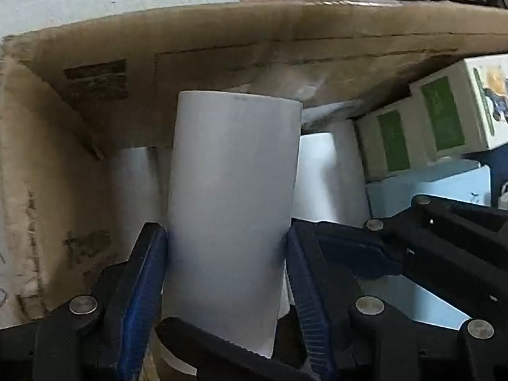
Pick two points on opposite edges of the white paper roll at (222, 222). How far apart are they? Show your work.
True span ≈ 4.0 cm
Endpoints: (166, 218), (289, 227)
Span in the image = √((289 - 166)² + (227 - 218)²) = 123 px
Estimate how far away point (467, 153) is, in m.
0.167
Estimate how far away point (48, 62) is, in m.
0.092
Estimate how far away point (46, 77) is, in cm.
9.7
